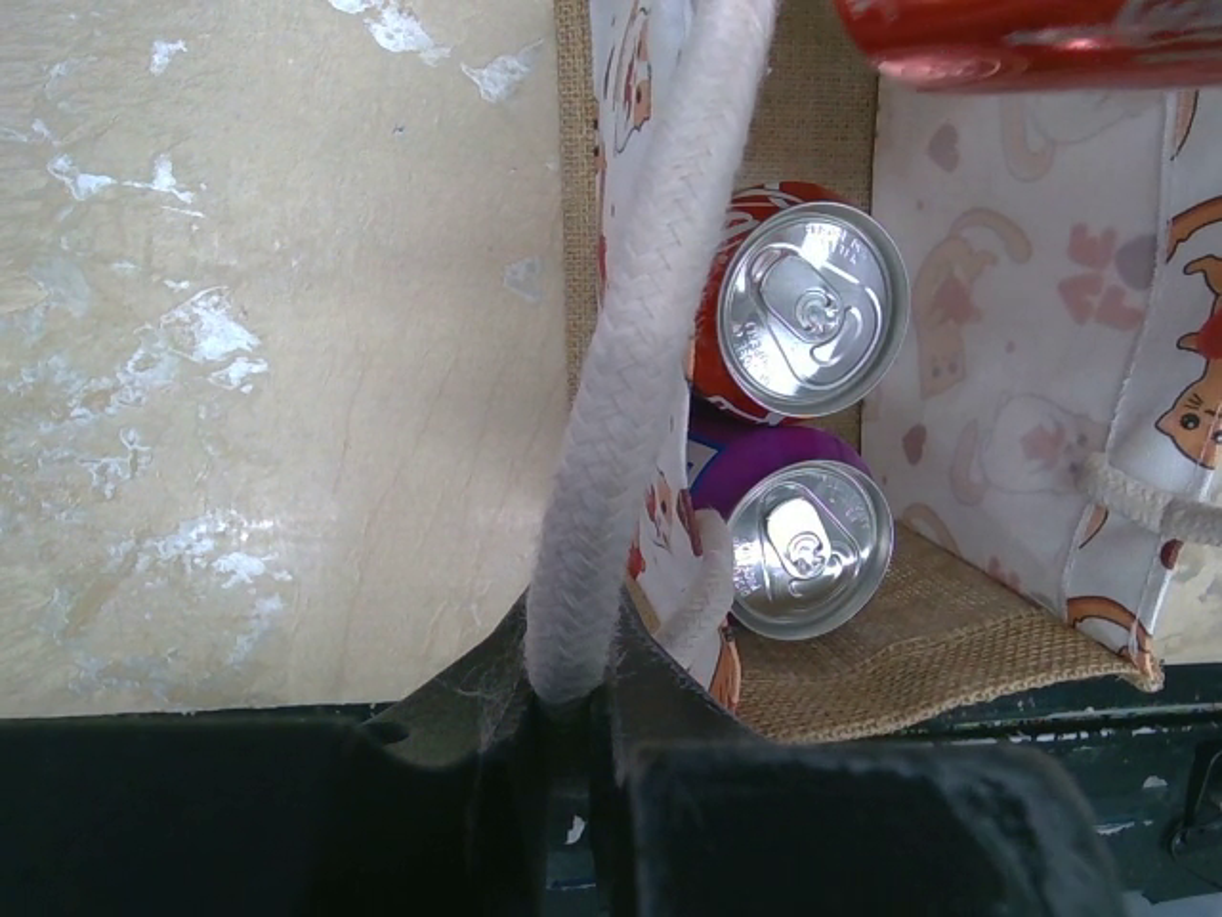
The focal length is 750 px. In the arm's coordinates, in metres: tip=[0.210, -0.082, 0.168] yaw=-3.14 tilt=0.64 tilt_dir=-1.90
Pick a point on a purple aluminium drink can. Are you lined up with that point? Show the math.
Purple aluminium drink can: at (795, 495)
Where the gripper would land if it went straight down: (503, 438)
Gap right in the picture ~ 0.069 m
Gap up in the picture ~ 0.004 m
Picture right, in the arm's axes = (cos(yaw), sin(yaw)) = (cos(-3.14), sin(-3.14)) = (-1.000, -0.002)
Picture up, in the arm's axes = (-sin(yaw), cos(yaw)) = (0.002, -1.000)
Move = gap right * picture right + gap up * picture up = 0.069 * (-1.000, -0.002) + 0.004 * (0.002, -1.000) = (-0.069, -0.004) m
Target = tip + move = (0.210, -0.082) + (-0.069, -0.004) = (0.141, -0.086) m
Length of the move = sqrt((-0.069)**2 + (-0.004)**2) = 0.069 m
Lined up (within 0.02 m)? 0.069 >= 0.02, so no
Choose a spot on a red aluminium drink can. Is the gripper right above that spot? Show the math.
Red aluminium drink can: at (804, 306)
Where the gripper would land if it went straight down: (503, 438)
Gap right in the picture ~ 0.066 m
Gap up in the picture ~ 0.054 m
Picture right, in the arm's axes = (cos(yaw), sin(yaw)) = (cos(-3.14), sin(-3.14)) = (-1.000, -0.002)
Picture up, in the arm's axes = (-sin(yaw), cos(yaw)) = (0.002, -1.000)
Move = gap right * picture right + gap up * picture up = 0.066 * (-1.000, -0.002) + 0.054 * (0.002, -1.000) = (-0.066, -0.054) m
Target = tip + move = (0.210, -0.082) + (-0.066, -0.054) = (0.144, -0.136) m
Length of the move = sqrt((-0.066)**2 + (-0.054)**2) = 0.085 m
Lined up (within 0.02 m)? 0.085 >= 0.02, so no
